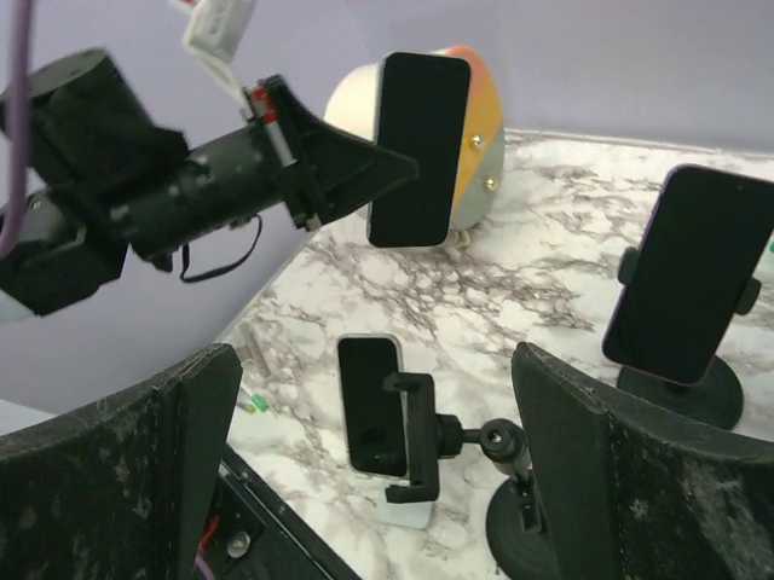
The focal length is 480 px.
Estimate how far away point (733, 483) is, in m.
0.05
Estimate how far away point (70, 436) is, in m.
0.08
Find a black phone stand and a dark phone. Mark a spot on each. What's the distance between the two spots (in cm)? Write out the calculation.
Black phone stand: pixel (714, 401), depth ≈ 45.5 cm
Dark phone: pixel (710, 226), depth ≈ 31.0 cm
Offset across the image ≈ 18.1 cm
Depth offset = 45.5 - 31.0 = 14.5 cm
Straight-line distance = √(offset across the image² + depth offset²) = √(18.1² + 14.5²) = 23.2 cm
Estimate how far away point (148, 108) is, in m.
0.70
